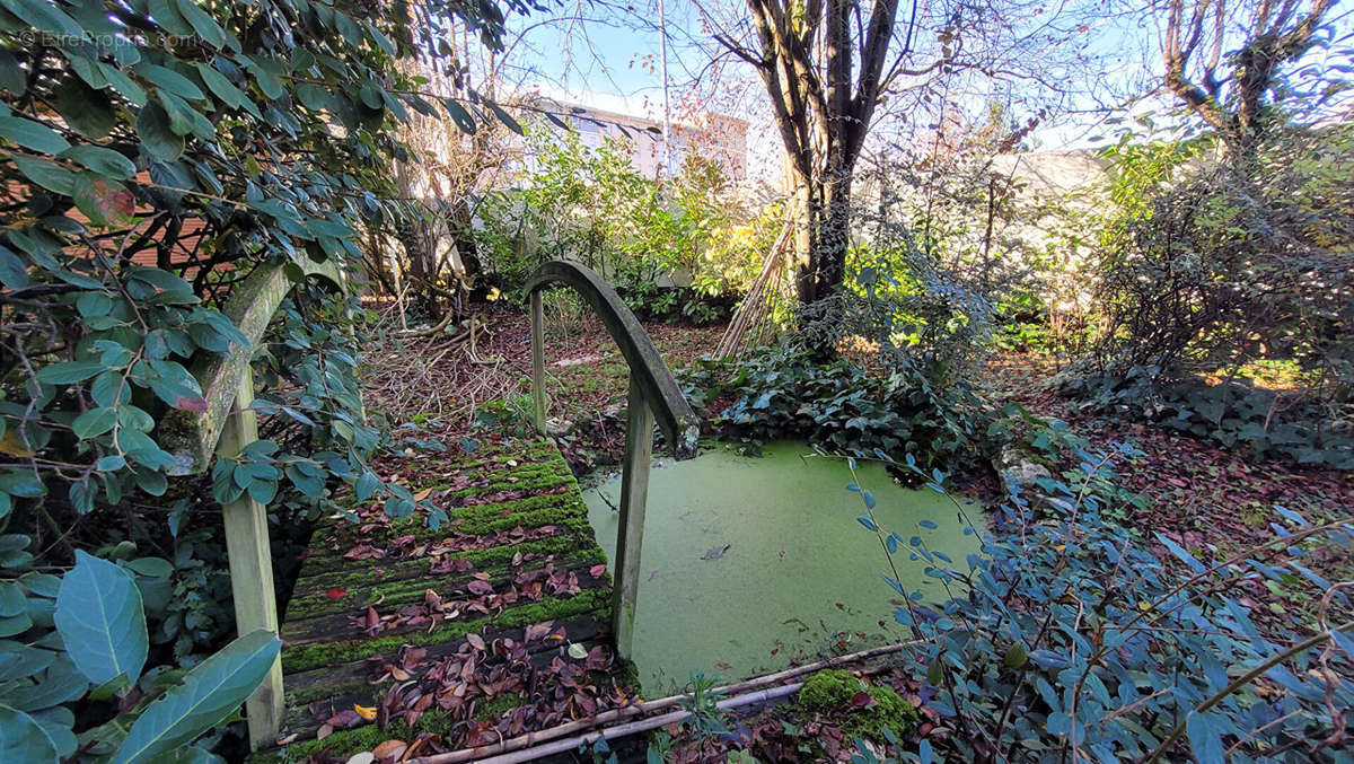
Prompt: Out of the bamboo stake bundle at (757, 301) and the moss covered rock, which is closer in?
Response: Should be the moss covered rock.

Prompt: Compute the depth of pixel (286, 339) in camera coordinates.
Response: That's 1.63 m.

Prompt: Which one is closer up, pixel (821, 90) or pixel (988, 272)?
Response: Pixel (988, 272) is nearer.

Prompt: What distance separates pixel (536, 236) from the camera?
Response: I'd estimate 6.14 m.

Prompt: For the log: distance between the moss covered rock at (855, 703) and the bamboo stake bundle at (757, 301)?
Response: roughly 3.44 m

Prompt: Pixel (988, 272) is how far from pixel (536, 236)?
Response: Straight line: 4.38 m.

